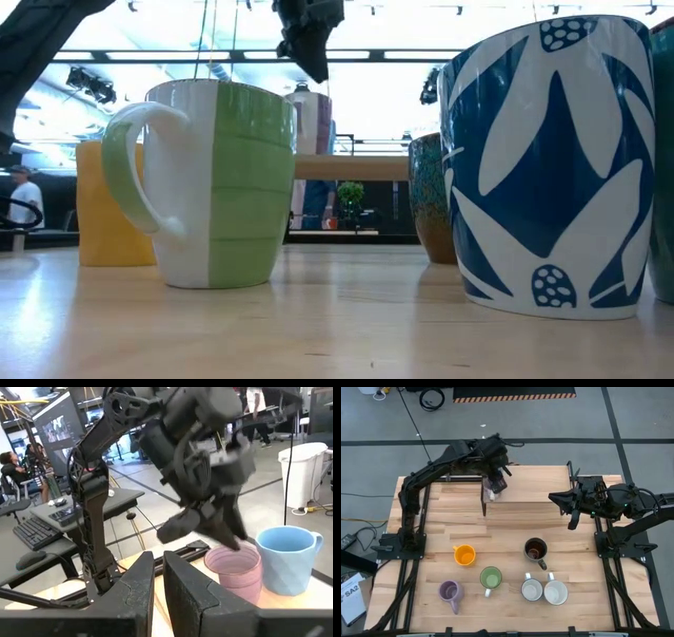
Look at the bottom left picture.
Distance from the end of the fingers to the lilac mug at 235,571, please. Answer in inches. Digits only. 12.3
What up/down adjustment of the end effector, in its own frame, centers it on the light blue mug at 286,559, in inches? 5.3 down
Would a 5 inches advance of the TCP along its approach vector fall short of the light blue mug at 286,559? True or false? True.
From the jaws, how far left or right is the light blue mug at 286,559, in inches? 8.9 right
